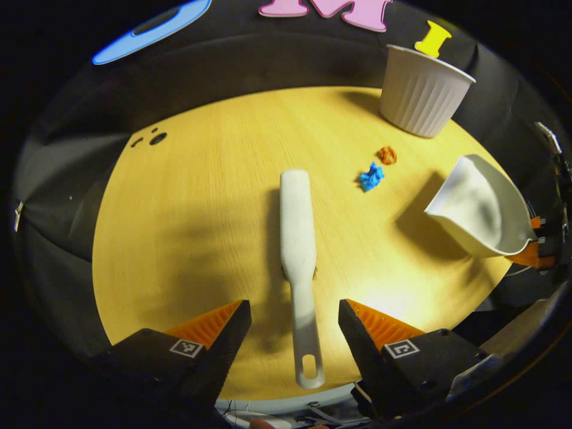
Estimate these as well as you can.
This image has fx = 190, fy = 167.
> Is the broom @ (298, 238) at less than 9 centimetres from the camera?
no
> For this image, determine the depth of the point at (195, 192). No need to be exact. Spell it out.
twenty-six centimetres
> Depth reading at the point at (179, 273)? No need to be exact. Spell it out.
twenty centimetres
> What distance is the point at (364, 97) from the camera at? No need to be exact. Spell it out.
forty centimetres
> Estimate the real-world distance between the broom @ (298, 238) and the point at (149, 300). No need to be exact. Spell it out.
twenty-two centimetres
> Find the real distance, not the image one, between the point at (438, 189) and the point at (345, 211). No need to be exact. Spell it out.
nineteen centimetres
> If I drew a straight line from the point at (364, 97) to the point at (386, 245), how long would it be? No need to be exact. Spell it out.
forty-six centimetres
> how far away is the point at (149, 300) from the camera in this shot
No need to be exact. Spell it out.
eighteen centimetres
